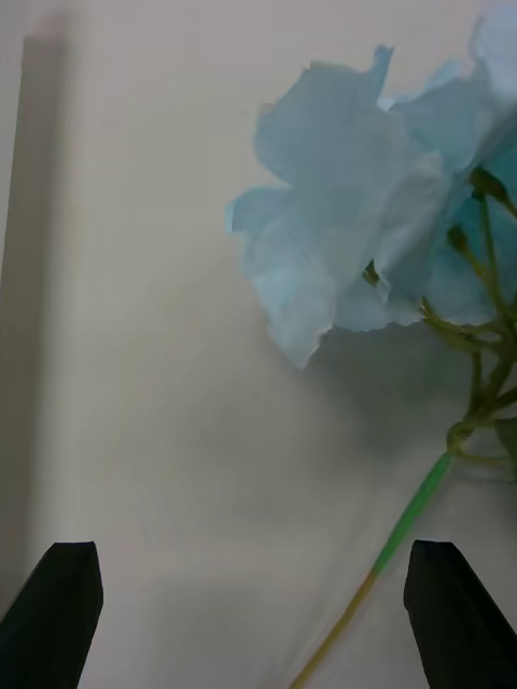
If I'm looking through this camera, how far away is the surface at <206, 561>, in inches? Approx. 5.9 in.
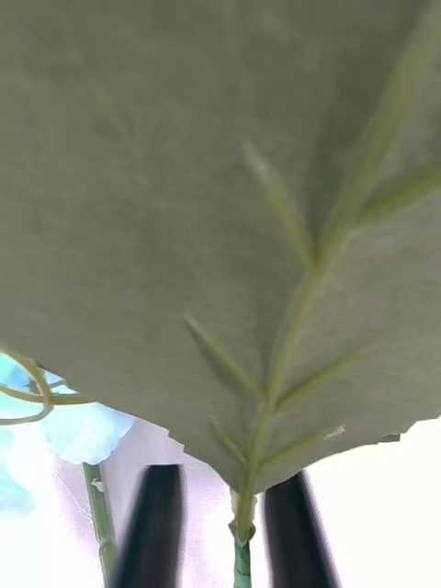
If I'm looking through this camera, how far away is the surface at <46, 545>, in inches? Approx. 5.2 in.
